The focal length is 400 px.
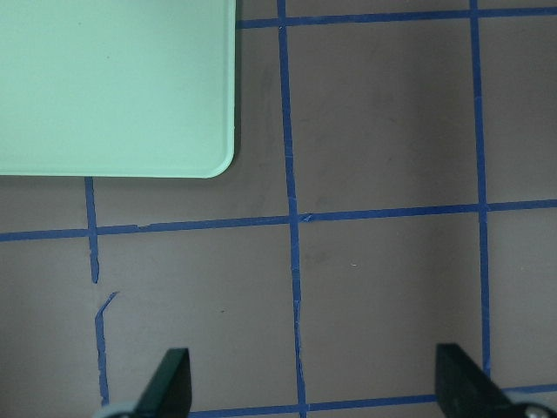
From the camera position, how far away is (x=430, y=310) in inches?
20.09

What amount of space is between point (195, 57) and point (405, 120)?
0.27 metres

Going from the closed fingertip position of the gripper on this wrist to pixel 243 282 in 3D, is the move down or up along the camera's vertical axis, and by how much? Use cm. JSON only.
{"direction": "down", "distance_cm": 3.2}

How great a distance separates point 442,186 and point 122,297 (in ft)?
1.37

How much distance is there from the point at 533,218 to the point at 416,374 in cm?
24.6

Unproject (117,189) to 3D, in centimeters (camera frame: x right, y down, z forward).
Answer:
(-19.5, -2.5, 48.8)

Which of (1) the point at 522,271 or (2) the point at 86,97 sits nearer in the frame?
(2) the point at 86,97

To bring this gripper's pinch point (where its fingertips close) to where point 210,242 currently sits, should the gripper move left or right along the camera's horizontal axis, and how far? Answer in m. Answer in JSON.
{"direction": "left", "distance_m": 0.097}

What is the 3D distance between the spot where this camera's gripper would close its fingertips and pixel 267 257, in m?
0.34

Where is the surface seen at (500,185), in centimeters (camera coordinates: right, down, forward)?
(27.7, -3.2, 50.4)

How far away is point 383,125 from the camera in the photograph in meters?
0.49

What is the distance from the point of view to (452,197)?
1.650ft

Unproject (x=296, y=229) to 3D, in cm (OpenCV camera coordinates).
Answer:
(2.1, 2.4, 49.9)

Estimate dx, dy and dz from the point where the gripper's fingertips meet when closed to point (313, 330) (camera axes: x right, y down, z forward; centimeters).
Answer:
(3.1, 9.3, 34.6)

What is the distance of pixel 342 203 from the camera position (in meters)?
0.50

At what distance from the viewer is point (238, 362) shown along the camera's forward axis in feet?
1.66

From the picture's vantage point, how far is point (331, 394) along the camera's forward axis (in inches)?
20.18

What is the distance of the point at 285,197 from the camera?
49.6 cm

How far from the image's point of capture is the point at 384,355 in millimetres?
512

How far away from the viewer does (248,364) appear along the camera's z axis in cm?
50.7

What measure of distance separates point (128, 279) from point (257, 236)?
6.56 inches

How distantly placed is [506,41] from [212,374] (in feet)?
1.80

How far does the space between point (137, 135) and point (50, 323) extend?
25.5 centimetres
